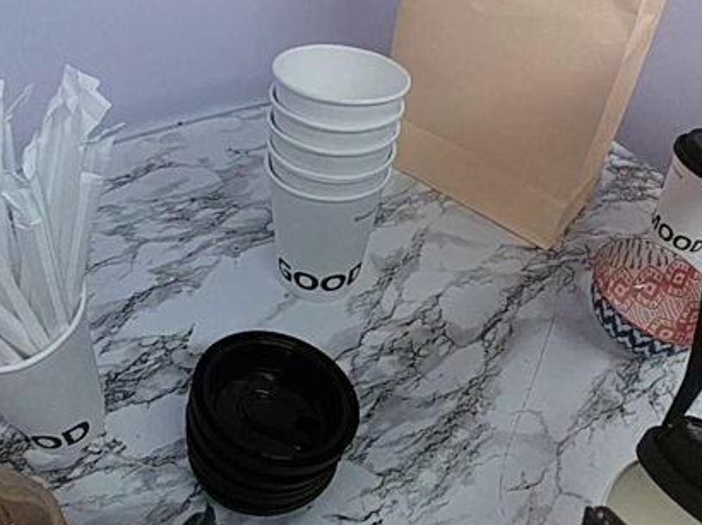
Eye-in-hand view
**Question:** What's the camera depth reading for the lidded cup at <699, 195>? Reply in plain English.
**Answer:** It's 18.8 inches away.

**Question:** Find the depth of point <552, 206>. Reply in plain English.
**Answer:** Depth: 19.5 inches.

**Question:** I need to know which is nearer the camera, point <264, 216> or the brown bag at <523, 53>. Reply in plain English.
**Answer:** The brown bag at <523, 53>, I think.

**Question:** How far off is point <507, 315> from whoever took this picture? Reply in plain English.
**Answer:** It's about 18.0 inches away.

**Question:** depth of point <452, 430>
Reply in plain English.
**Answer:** Its depth is about 14.7 inches.

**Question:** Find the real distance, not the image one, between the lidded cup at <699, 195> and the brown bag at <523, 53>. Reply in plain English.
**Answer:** Roughly 8.8 inches.

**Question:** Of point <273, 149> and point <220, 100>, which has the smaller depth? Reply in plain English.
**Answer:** Point <273, 149> is closer.

